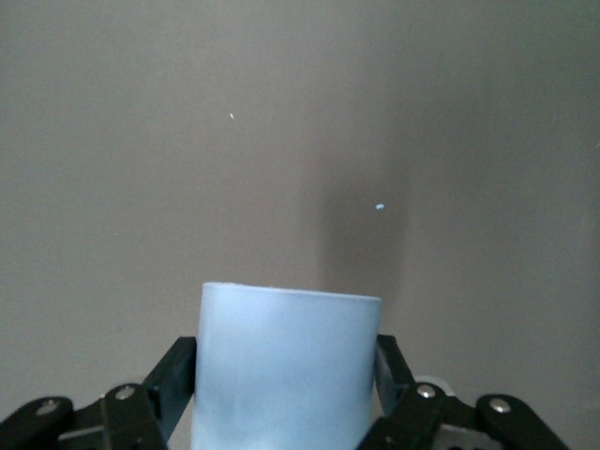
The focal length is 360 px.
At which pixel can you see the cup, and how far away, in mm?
(286, 320), 124 mm

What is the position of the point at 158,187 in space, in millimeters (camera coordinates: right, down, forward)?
(-129, -35, 324)

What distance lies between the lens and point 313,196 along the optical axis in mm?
327

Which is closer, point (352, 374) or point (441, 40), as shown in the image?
point (352, 374)

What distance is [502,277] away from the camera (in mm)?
328

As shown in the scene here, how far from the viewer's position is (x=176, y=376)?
131mm

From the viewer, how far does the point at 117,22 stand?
1.084ft

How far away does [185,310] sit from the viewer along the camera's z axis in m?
0.32

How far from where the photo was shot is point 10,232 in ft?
1.04

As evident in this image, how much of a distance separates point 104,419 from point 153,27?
1.122 ft

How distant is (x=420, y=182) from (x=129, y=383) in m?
0.28

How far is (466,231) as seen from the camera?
32.9 cm

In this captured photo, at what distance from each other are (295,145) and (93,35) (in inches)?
8.35

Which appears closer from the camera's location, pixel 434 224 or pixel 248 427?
pixel 248 427

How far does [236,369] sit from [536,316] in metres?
0.31

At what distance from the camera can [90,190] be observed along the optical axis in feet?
1.06

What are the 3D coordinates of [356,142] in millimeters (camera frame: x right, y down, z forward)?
(49, -77, 331)
